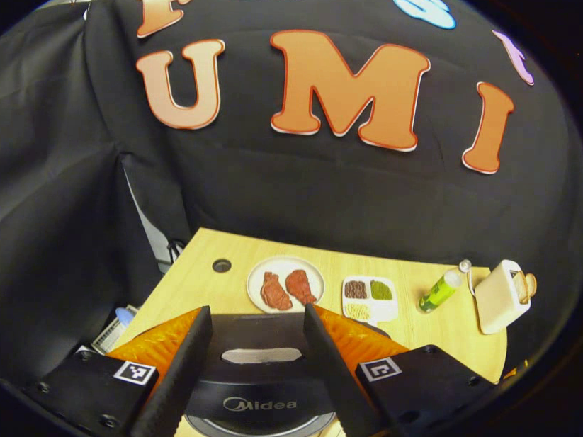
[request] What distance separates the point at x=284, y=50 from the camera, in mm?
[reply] The point at x=284, y=50 sits about 380 millimeters away.
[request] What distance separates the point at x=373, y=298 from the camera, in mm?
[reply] The point at x=373, y=298 sits about 546 millimeters away.
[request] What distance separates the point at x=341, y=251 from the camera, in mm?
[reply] The point at x=341, y=251 sits about 765 millimeters away.
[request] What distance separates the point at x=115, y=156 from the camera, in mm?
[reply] The point at x=115, y=156 sits about 697 millimeters away.
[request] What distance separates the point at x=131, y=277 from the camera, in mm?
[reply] The point at x=131, y=277 sits about 961 millimeters away.
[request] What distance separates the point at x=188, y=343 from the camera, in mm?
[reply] The point at x=188, y=343 sits about 88 millimeters away.
